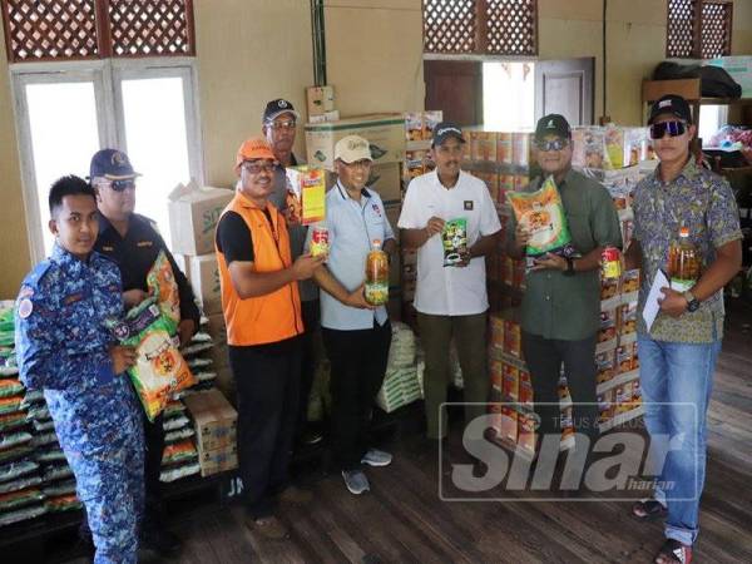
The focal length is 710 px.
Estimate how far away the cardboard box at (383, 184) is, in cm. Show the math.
Endpoints: (388, 161), (388, 202)
Real span ~ 24.2 cm
Apparent span = 202 - 161 = 41 px
Distance from the camera = focal length * real span / apparent span = 710 * 24.2 / 41 = 419.1 cm
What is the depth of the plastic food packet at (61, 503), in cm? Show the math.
Endpoints: (46, 505), (79, 501)
Real span ~ 13.9 cm
Apparent span = sqrt((79 - 46)**2 + (505 - 501)**2) = 33 px
Distance from the camera = focal length * real span / apparent span = 710 * 13.9 / 33 = 299.1 cm
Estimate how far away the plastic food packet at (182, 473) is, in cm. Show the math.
Endpoints: (160, 478), (200, 466)
Real span ~ 18.5 cm
Apparent span = sqrt((200 - 160)**2 + (478 - 466)**2) = 42 px
Distance from the camera = focal length * real span / apparent span = 710 * 18.5 / 42 = 312.7 cm
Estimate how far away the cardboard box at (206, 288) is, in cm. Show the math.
Endpoints: (200, 255), (208, 315)
Real span ~ 30.3 cm
Apparent span = sqrt((208 - 200)**2 + (315 - 255)**2) = 61 px
Distance from the camera = focal length * real span / apparent span = 710 * 30.3 / 61 = 352.7 cm
